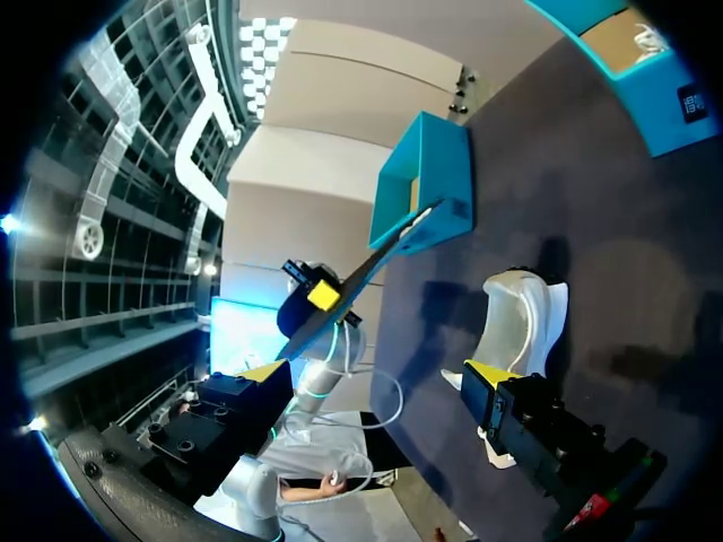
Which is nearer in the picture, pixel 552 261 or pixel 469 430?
pixel 552 261

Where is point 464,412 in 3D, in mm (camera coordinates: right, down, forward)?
(178, 274, 404)

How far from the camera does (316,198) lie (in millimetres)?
1681

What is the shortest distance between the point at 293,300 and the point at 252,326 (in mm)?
1543

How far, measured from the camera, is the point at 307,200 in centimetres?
167.6

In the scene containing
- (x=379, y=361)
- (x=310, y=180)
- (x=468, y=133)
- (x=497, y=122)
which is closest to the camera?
(x=497, y=122)

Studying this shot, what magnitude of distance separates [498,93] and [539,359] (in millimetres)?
577

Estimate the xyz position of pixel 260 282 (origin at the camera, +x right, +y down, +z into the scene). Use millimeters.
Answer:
(-992, 43, 1855)

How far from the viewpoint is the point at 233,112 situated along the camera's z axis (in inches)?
159.19

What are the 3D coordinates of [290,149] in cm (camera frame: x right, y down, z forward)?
(-73.0, -108.7, 171.4)

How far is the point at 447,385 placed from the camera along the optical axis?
18.99 inches

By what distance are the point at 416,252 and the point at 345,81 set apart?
6.459 feet

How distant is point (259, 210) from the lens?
64.34 inches

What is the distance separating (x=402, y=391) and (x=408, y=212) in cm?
61.9

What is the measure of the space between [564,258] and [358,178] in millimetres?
1786

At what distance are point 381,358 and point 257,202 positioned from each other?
146.9 centimetres

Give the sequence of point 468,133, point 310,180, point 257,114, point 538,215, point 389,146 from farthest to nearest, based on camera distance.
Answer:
point 257,114
point 389,146
point 310,180
point 468,133
point 538,215

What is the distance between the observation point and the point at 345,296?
0.736 feet

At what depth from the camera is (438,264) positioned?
0.613 m

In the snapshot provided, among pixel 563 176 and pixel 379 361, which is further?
pixel 379 361

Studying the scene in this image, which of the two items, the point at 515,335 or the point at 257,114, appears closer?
the point at 515,335

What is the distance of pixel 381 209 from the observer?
81.8cm

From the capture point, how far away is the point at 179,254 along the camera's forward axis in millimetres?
4319
